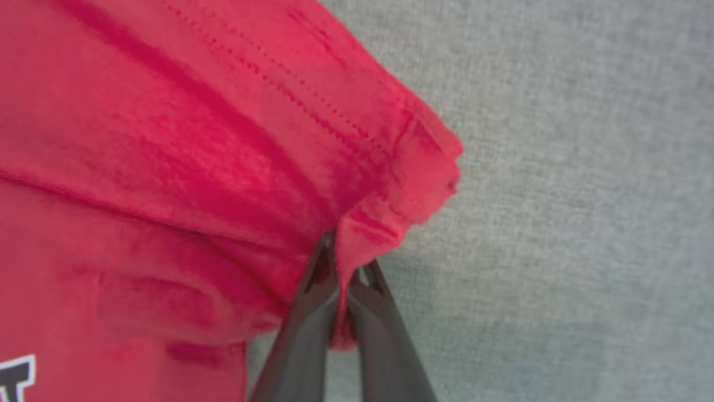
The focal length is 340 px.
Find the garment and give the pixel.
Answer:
(164, 135)

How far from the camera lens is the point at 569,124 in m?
0.098

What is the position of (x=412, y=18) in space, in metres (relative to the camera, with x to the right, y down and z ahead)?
(0.014, -0.047, 0.090)

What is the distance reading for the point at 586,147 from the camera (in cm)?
9.9

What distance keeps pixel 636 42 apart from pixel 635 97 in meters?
0.014

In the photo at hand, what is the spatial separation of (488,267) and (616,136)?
0.051m

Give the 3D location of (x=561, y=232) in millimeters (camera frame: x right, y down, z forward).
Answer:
(60, 9, 103)

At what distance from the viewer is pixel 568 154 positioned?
0.099 metres

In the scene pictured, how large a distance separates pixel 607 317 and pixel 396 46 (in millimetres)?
105

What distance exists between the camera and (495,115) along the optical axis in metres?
0.096

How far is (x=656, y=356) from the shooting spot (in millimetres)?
115

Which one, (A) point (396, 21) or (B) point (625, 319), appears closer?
(A) point (396, 21)

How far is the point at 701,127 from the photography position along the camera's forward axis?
101 mm

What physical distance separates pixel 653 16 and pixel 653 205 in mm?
52

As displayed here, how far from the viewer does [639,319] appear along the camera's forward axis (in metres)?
0.111

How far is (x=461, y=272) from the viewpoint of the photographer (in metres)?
0.103
